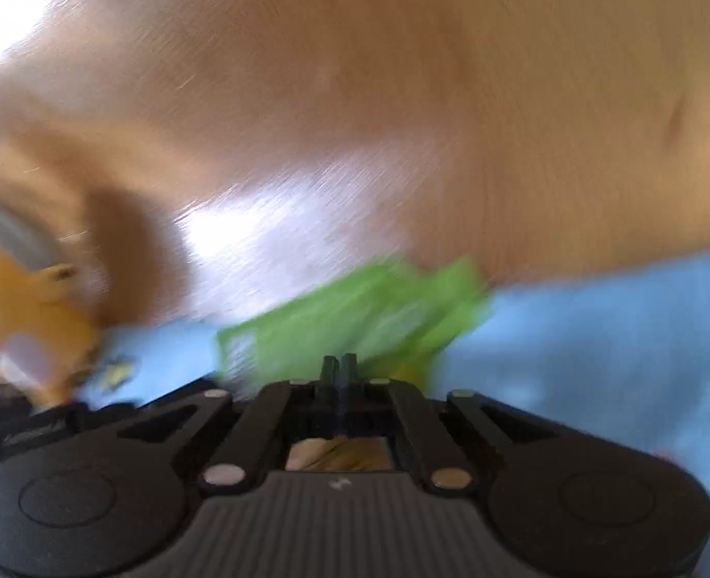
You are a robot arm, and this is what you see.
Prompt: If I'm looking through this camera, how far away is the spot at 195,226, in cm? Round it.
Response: about 23 cm

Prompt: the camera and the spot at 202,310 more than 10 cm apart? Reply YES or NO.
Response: YES

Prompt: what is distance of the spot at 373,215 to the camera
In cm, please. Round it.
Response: about 17 cm

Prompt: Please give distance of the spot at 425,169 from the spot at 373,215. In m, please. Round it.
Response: about 0.03 m

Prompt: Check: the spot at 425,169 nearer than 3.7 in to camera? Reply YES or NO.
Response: NO

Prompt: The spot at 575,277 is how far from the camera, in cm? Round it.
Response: about 13 cm

